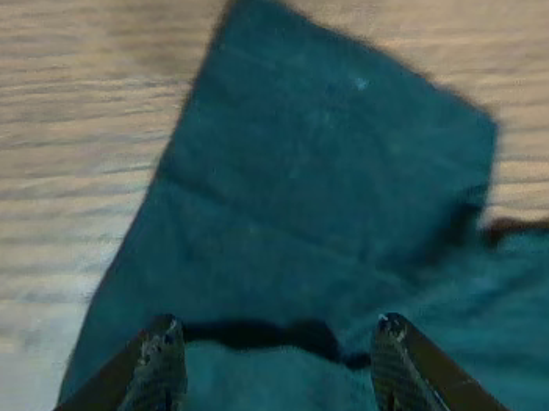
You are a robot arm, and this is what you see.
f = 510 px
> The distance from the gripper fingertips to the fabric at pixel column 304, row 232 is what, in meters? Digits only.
0.128
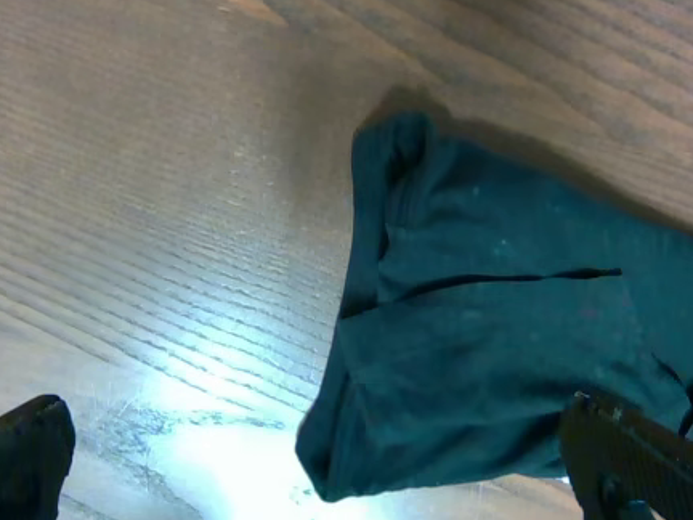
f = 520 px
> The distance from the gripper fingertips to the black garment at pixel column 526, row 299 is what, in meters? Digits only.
0.181
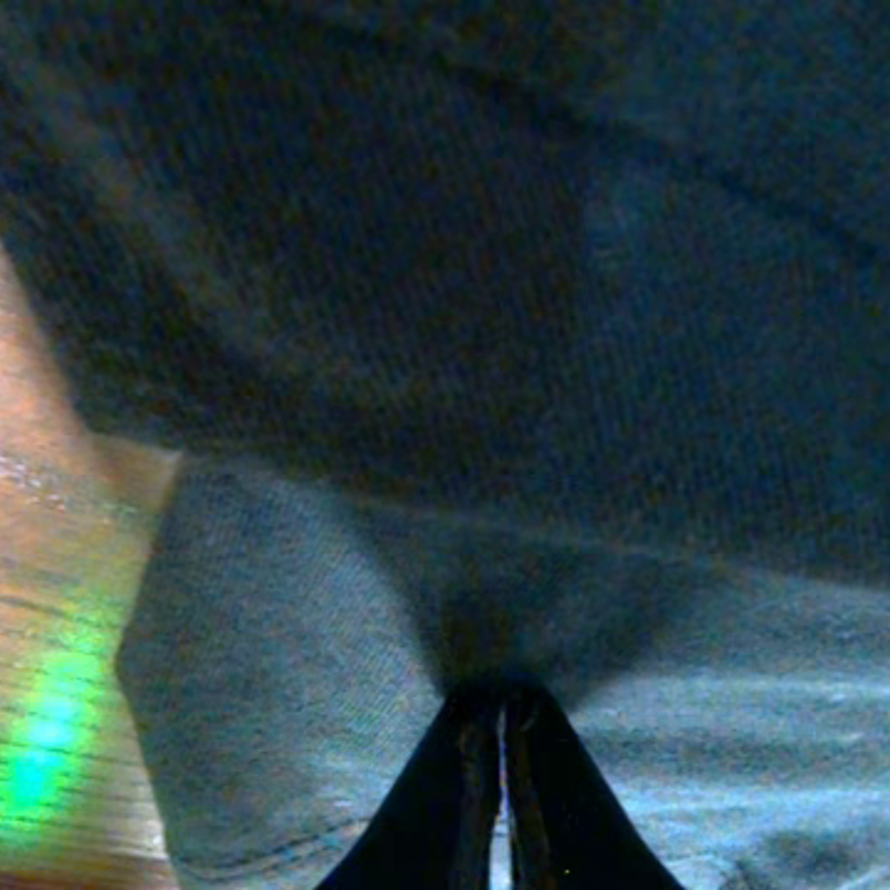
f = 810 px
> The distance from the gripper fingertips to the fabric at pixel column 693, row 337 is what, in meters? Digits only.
0.056
